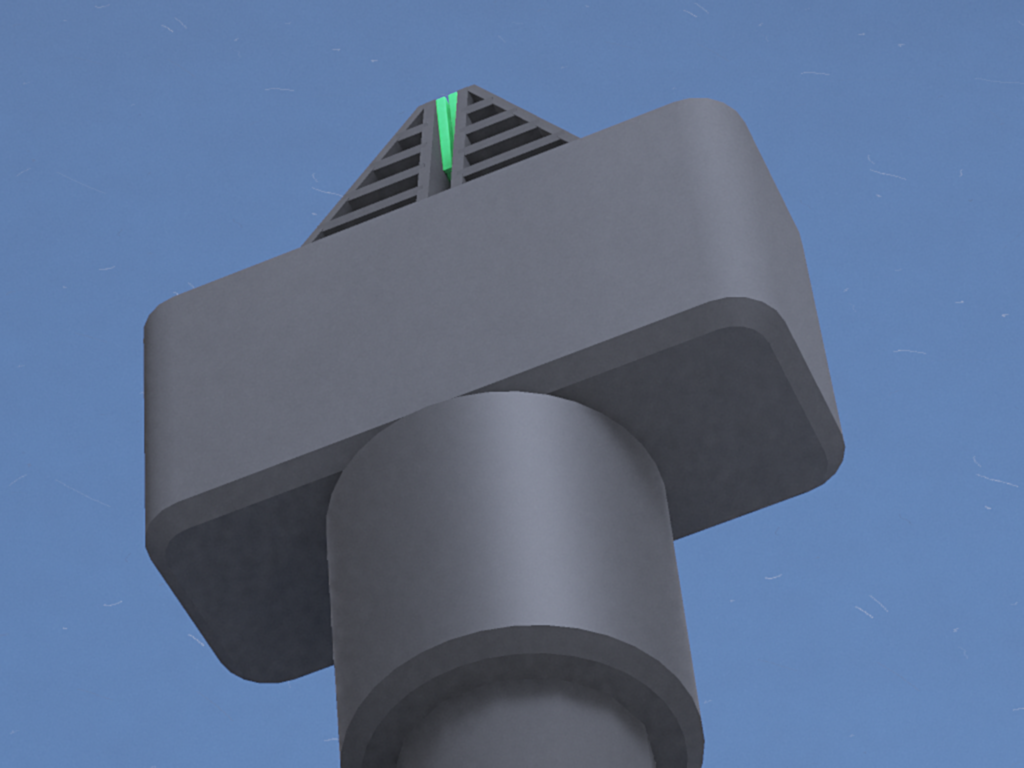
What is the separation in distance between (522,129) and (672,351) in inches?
3.51

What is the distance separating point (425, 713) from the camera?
0.61 metres

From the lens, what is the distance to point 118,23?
9.112 feet

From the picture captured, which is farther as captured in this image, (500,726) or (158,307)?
(158,307)

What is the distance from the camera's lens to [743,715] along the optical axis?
6.925 ft

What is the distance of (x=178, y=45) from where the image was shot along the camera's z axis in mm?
2751

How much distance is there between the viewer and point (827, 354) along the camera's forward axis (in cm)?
242.0

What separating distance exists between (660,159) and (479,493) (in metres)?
0.08

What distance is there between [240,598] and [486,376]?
5.9cm

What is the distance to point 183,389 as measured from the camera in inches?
27.12

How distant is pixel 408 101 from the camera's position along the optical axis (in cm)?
268.7

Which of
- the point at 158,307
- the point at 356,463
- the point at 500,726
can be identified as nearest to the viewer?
the point at 500,726

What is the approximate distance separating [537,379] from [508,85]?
206.3 cm

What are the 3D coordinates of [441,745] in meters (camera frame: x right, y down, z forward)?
(-0.011, 0.054, 0.606)

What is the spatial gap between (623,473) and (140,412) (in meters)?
1.72

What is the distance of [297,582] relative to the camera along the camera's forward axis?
0.68m

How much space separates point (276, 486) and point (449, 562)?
53 mm

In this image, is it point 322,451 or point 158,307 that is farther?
point 158,307

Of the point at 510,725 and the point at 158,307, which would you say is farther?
the point at 158,307

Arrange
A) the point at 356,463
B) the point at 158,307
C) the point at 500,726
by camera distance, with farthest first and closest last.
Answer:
the point at 158,307
the point at 356,463
the point at 500,726

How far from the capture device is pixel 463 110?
745 mm

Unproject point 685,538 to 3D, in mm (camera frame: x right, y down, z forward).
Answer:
(97, 86, 2250)

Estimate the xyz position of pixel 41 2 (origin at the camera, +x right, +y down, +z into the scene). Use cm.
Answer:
(-32.7, -26.5, 280.3)
